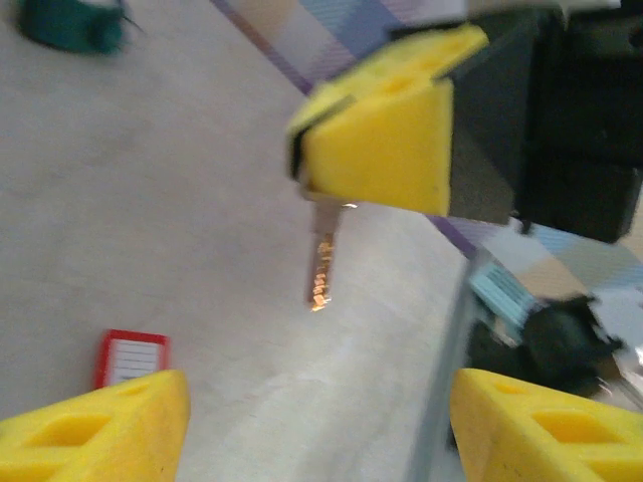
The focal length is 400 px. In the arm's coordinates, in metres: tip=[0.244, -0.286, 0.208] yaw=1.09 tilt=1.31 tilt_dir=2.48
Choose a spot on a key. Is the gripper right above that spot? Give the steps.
Key: pixel (322, 266)
Spot straight below the gripper: below the image
Error right in the image ≈ -0.001 m
Error up in the image ≈ 0.036 m
Image right, in the arm's axes = (cos(yaw), sin(yaw)) = (cos(1.09), sin(1.09)) = (0.462, 0.887)
Image up, in the arm's axes = (-sin(yaw), cos(yaw)) = (-0.887, 0.462)
Move = error right * image right + error up * image up = -0.001 * (0.462, 0.887) + 0.036 * (-0.887, 0.462) = (-0.032, 0.016) m
Goal = tip + move = (0.244, -0.286) + (-0.032, 0.016) = (0.212, -0.270) m
Distance to move = sqrt((-0.032)^2 + 0.016^2) = 0.036 m
Lined up (within 0.02 m)? 0.036 >= 0.02, so no
